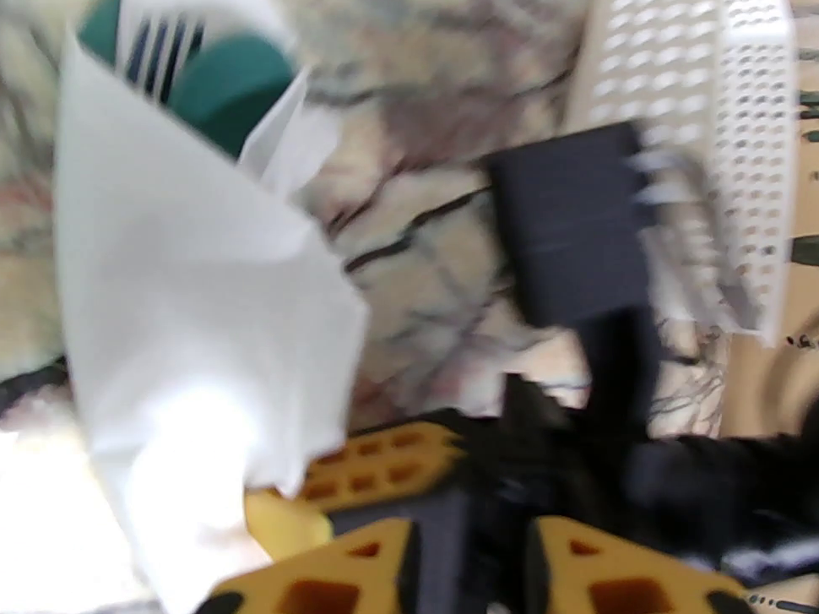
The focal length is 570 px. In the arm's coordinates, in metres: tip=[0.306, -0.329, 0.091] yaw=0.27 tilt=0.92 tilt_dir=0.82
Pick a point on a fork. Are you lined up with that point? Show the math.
Fork: at (175, 40)
Spot straight below the gripper: (228, 413)
Gap right in the picture ≈ -0.020 m
Gap up in the picture ≈ 0.102 m
Picture right, in the arm's axes = (cos(yaw), sin(yaw)) = (cos(0.27), sin(0.27)) = (0.964, 0.267)
Picture up, in the arm's axes = (-sin(yaw), cos(yaw)) = (-0.267, 0.964)
Move = gap right * picture right + gap up * picture up = -0.020 * (0.964, 0.267) + 0.102 * (-0.267, 0.964) = (-0.047, 0.093) m
New position = tip + move = (0.306, -0.329) + (-0.047, 0.093) = (0.259, -0.236) m
Length of the move = sqrt((-0.047)^2 + 0.093^2) = 0.104 m
Lined up (within 0.02 m)? 0.104 >= 0.02, so no
